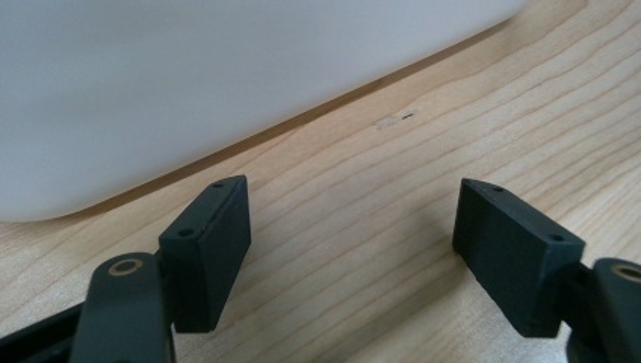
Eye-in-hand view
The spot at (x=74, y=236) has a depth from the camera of 10.6 cm.
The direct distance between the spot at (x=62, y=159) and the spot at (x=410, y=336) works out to 10.6 cm.
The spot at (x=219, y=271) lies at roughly 7.2 cm from the camera.
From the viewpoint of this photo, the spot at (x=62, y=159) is 8.6 cm away.
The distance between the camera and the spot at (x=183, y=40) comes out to 7.7 cm.
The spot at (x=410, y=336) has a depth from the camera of 9.2 cm.
